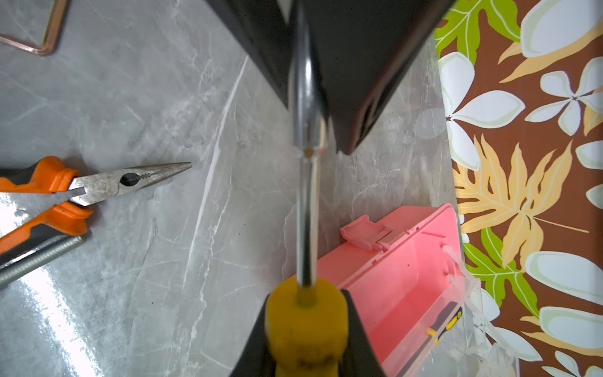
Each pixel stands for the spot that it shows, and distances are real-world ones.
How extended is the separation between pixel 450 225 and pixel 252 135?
0.301m

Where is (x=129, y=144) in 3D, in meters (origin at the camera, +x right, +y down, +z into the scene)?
(-0.137, -0.032, 0.170)

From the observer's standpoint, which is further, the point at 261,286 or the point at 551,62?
the point at 551,62

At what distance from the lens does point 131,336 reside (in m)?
0.172

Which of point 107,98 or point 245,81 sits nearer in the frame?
point 107,98

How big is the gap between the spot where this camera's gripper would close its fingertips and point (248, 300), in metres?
0.151

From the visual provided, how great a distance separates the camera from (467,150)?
45.1cm

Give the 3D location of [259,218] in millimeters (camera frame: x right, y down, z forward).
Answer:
(-44, 31, 226)

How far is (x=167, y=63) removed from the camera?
18.1 cm

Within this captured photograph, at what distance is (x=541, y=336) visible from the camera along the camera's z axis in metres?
0.446

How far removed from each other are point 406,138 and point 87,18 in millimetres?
395

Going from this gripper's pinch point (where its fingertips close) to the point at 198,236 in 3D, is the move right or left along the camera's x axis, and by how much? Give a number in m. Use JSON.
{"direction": "left", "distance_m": 0.093}

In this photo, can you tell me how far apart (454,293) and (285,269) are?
0.778 ft

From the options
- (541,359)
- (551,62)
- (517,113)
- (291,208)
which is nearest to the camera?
(291,208)

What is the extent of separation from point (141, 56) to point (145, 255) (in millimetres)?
152

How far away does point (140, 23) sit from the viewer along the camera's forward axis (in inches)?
6.74

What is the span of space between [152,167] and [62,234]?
2.67 inches

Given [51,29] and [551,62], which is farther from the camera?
[551,62]

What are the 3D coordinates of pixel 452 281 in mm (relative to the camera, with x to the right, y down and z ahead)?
(232, 135, 325)

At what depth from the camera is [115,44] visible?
163mm

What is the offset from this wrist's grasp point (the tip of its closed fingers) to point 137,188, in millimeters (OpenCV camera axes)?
(-121, -49, 64)

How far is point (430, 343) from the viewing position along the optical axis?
0.834 ft

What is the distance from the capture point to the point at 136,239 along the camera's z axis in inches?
6.80

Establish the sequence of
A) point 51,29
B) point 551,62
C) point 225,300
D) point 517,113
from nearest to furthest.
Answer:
point 51,29
point 225,300
point 551,62
point 517,113

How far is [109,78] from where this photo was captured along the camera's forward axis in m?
0.162

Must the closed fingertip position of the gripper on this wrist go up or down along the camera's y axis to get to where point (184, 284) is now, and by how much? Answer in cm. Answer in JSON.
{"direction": "down", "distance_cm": 3.1}

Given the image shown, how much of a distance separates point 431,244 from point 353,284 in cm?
21.4
